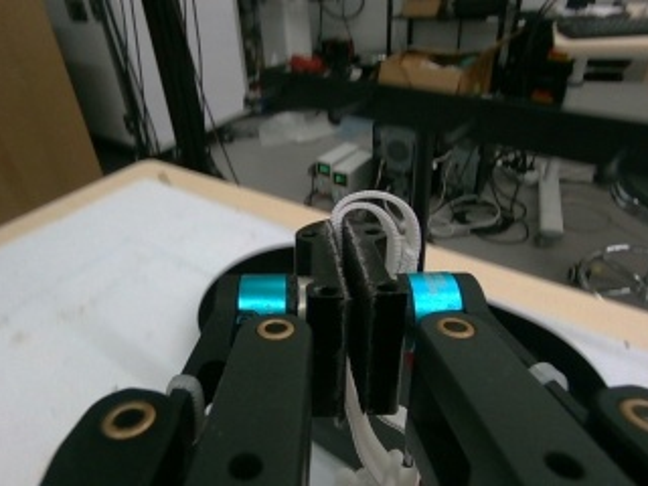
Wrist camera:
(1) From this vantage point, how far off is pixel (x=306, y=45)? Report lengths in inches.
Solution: Somewhere near 118.9 inches.
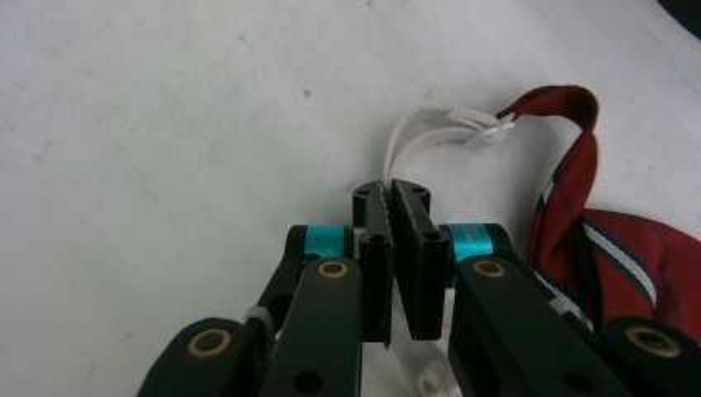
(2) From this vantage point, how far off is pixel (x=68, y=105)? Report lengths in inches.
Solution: Somewhere near 4.3 inches.
